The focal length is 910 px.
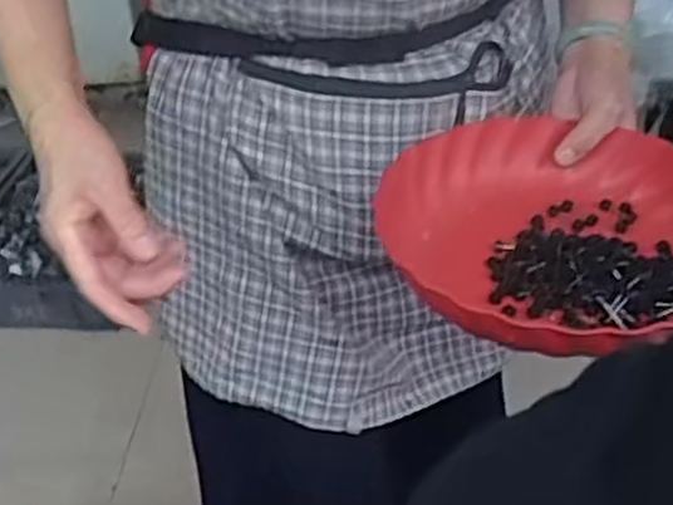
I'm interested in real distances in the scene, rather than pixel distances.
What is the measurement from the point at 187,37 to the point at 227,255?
0.605 feet

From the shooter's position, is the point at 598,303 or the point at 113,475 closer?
the point at 598,303

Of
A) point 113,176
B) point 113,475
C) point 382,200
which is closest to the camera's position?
point 113,176

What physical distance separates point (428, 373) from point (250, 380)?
0.604 ft

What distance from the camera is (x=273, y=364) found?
81.6cm

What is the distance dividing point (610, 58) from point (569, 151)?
4.20 inches

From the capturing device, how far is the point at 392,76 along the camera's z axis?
710 mm

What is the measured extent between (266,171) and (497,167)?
0.184 meters

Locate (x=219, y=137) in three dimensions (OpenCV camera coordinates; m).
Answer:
(-0.094, -0.092, 0.732)

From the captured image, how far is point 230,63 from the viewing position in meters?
0.716

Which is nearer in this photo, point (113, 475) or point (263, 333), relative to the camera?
point (263, 333)

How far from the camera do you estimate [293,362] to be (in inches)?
31.84

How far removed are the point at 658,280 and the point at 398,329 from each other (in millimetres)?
314

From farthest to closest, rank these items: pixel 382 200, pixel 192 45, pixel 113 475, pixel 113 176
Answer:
pixel 113 475, pixel 192 45, pixel 382 200, pixel 113 176

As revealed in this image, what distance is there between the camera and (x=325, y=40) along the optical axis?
2.231 feet

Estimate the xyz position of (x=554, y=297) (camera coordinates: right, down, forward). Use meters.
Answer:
(0.147, 0.030, 0.614)

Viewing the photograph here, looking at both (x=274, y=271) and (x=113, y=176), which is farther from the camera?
(x=274, y=271)

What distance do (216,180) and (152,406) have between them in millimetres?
1108

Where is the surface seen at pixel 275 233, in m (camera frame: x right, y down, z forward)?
(-0.050, -0.016, 0.755)

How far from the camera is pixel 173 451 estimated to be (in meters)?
1.738

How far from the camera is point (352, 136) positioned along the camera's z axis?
2.347 feet

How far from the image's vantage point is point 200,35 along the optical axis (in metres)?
0.730

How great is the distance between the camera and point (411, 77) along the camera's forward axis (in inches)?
28.03
